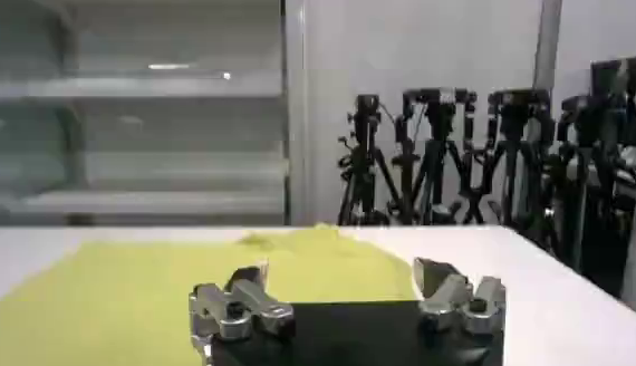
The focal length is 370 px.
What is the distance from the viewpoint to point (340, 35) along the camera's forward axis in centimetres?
160.6

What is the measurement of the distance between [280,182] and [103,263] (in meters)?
0.879

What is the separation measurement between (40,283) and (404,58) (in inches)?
59.74

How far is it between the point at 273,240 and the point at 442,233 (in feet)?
1.000

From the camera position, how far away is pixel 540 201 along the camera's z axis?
1165 millimetres

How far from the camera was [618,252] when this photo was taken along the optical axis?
1.202 meters

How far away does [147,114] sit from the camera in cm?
150.9

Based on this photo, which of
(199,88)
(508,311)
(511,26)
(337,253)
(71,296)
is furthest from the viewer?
(511,26)

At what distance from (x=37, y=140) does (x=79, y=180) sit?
0.227 metres

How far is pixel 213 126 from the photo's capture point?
1505 mm

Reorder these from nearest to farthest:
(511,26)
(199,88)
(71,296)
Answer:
(71,296) < (199,88) < (511,26)

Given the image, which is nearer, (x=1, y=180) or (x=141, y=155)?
(x=1, y=180)

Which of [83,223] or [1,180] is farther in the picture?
[83,223]

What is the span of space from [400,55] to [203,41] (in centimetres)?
82.3

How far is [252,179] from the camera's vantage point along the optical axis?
4.864ft

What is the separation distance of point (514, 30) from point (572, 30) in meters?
0.257

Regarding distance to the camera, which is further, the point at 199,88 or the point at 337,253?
the point at 199,88

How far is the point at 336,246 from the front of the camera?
0.598m

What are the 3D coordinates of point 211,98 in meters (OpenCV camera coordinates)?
(-0.420, -0.332, 1.490)

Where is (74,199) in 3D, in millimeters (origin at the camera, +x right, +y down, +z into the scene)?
(-800, 54, 1242)

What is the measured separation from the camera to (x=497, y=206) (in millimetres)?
1391

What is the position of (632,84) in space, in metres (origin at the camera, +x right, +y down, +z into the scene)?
(1.183, -0.372, 1.331)

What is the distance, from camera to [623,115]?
1.116 metres
